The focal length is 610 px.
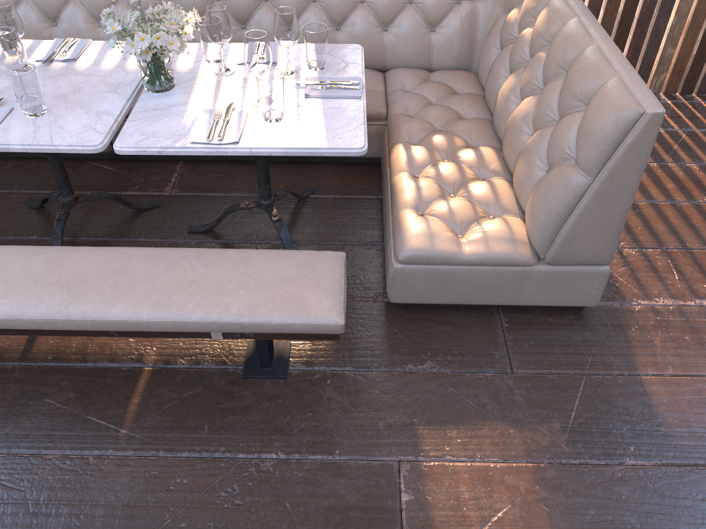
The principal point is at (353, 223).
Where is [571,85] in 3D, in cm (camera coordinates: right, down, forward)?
(73, -46, 202)

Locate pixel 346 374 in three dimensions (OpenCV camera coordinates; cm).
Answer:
(-2, 51, 205)

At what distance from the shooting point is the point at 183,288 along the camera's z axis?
1800mm

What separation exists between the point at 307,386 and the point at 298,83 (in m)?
1.07

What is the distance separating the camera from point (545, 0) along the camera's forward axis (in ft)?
8.17

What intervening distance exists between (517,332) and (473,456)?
0.53m

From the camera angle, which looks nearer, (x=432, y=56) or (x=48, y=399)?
(x=48, y=399)

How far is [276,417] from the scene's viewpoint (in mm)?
1924

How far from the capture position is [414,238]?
6.92ft

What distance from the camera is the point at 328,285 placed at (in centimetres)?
182

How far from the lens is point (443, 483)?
1.76 metres

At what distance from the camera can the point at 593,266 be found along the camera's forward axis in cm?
211

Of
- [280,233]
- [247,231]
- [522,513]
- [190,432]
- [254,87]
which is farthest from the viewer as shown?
[247,231]

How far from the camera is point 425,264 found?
6.90 ft

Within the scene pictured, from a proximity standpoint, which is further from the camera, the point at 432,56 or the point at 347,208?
the point at 432,56

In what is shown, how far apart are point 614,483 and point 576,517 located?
6.7 inches

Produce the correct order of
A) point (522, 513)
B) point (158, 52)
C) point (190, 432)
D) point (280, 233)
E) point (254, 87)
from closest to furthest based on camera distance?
1. point (522, 513)
2. point (190, 432)
3. point (158, 52)
4. point (254, 87)
5. point (280, 233)

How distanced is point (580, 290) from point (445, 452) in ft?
2.53

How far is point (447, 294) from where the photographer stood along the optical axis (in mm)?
2191

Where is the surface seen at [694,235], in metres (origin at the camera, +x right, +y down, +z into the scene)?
(1.47, 0.05, 2.62)

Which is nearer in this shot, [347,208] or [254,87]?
[254,87]

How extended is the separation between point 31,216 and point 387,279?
64.1 inches

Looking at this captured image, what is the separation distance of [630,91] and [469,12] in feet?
4.60
